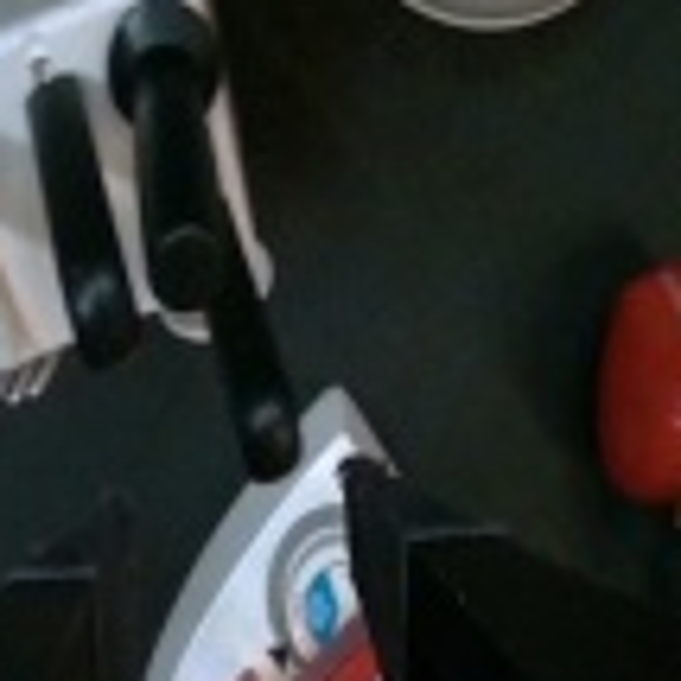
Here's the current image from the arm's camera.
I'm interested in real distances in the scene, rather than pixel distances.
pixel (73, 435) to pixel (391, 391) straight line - 110 millimeters.
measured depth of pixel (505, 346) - 350 millimeters.
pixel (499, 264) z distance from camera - 346 millimeters.
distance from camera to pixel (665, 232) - 351 millimeters.
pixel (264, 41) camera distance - 330 millimeters.
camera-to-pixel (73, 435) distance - 337 millimeters.
